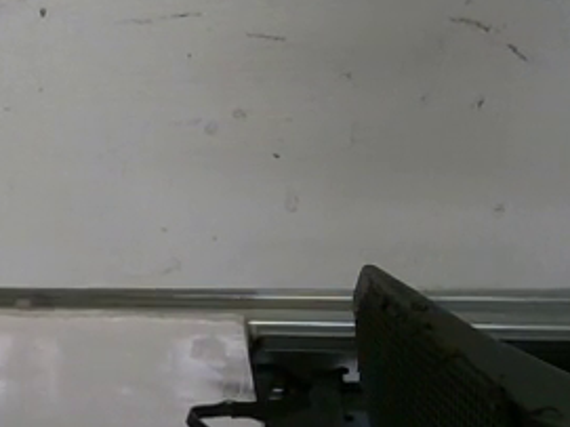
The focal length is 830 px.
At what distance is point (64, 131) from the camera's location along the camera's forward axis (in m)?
0.38

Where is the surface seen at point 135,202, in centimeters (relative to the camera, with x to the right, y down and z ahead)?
(-7.5, -0.5, 40.6)

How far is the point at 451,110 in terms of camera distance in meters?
0.36

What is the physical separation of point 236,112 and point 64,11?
0.09 meters

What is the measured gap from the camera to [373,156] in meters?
0.38

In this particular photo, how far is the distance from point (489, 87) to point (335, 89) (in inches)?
2.42

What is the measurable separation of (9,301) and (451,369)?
403 mm

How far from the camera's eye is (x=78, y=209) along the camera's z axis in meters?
0.41

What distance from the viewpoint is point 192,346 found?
460 mm

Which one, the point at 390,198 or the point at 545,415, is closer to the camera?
the point at 545,415

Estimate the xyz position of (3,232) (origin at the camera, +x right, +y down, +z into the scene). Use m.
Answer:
(-0.151, 0.010, 0.427)

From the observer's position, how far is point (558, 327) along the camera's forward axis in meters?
0.43

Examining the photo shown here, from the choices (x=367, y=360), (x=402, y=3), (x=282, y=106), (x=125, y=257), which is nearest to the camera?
(x=367, y=360)

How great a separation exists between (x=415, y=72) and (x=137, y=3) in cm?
11.8

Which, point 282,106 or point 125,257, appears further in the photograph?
point 125,257

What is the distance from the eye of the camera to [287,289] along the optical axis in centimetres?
43.3

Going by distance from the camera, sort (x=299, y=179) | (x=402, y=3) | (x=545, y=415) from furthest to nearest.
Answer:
(x=299, y=179)
(x=402, y=3)
(x=545, y=415)

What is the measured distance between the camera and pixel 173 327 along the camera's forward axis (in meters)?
0.45

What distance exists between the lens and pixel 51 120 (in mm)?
379

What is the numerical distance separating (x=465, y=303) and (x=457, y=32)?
0.15 metres

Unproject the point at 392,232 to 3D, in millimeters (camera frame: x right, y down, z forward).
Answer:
(49, 9, 401)

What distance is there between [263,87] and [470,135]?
0.09 meters

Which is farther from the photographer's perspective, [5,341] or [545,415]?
[5,341]
